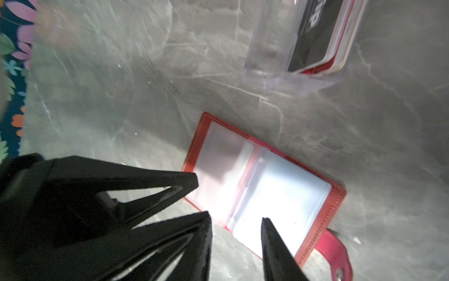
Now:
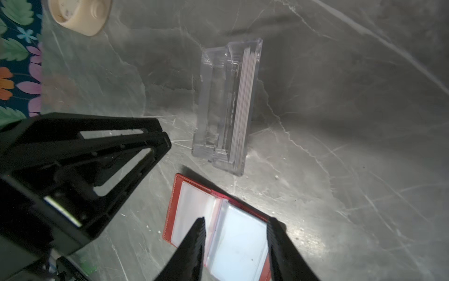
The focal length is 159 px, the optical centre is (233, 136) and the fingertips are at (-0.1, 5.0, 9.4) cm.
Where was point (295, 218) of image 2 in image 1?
[360, 175]
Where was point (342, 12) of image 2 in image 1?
out of view
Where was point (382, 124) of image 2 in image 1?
out of view
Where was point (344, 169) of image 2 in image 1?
[445, 114]
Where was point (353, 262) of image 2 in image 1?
[437, 235]
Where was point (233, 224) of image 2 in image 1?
[274, 177]
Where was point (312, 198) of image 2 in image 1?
[390, 151]
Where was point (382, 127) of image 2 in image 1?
out of view
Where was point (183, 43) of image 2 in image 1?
out of view
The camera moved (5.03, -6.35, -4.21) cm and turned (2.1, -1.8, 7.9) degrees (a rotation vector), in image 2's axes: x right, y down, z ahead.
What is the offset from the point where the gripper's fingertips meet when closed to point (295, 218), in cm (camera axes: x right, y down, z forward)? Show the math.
In image 1: (360, 175)
Lens distortion: small
Corrected for the turn = (360, 175) rotated by (-2.1, 1.8, -7.9) degrees = (374, 163)
Parallax in x = 374 - 295 = 79 px
Pixels from centre = 374 - 233 = 141 px
Depth = (focal length * move right - pixels from centre * move ahead) / parallax = (159 * 5.03 - 141 * (-4.21)) / 79 = (799.77 - (-593.61)) / 79 = 1393.38 / 79 = 17.6 cm
Right of the camera ~ 6.8 cm
Down from the camera ~ 8.6 cm
Offset = (right, down, depth) - fingertips = (6.8, 8.6, 17.6) - (-0.1, 5.0, 9.4) = (6.9, 3.6, 8.2) cm
Would the fingertips close on that exact spot? no
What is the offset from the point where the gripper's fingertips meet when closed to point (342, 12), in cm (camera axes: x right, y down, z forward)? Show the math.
In image 1: out of view, so can't triangulate
Depth ~ 15.0 cm
Right of the camera ~ 10.3 cm
Down from the camera ~ -11.0 cm
Offset = (right, down, depth) - fingertips = (10.3, -11.0, 15.0) - (-0.1, 5.0, 9.4) = (10.4, -16.0, 5.6) cm
Would the fingertips close on that exact spot? no
